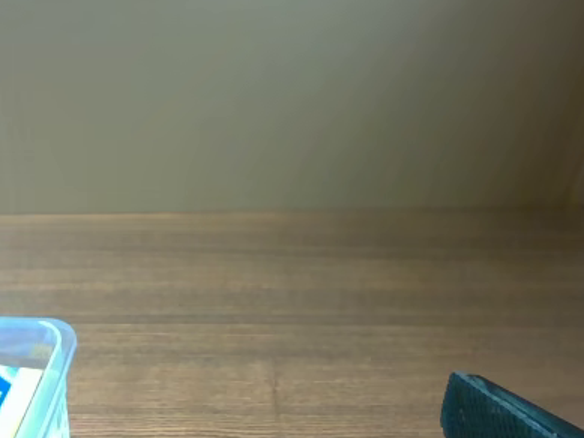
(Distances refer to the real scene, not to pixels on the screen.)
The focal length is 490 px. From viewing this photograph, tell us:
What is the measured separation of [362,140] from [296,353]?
30.7 centimetres

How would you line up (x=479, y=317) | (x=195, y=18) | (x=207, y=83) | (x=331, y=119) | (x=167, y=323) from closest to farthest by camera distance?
(x=167, y=323), (x=479, y=317), (x=195, y=18), (x=207, y=83), (x=331, y=119)

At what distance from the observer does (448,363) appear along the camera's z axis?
1.324 feet

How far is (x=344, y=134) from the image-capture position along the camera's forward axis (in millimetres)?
603

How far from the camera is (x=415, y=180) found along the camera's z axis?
0.65 metres

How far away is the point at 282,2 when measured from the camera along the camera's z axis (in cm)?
51.8

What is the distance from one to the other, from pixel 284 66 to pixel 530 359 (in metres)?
0.37

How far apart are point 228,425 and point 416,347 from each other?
6.91 inches

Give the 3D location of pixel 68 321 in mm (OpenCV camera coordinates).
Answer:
(-193, 89, 398)

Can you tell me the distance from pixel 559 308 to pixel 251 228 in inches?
12.66

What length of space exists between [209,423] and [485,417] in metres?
0.27

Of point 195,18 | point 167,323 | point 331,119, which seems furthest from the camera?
point 331,119

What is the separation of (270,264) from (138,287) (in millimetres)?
140

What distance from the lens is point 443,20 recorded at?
1.850ft

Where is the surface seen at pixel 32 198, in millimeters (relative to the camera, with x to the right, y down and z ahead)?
(-318, -25, 559)

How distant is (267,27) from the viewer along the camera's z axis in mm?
526

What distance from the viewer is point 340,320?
0.44 m

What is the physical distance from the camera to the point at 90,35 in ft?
1.61

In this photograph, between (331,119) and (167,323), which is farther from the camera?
(331,119)

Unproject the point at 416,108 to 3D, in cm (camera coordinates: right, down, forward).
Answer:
(14.6, -13.2, 60.6)

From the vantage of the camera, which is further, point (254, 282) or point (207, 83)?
point (207, 83)

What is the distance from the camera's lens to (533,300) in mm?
501
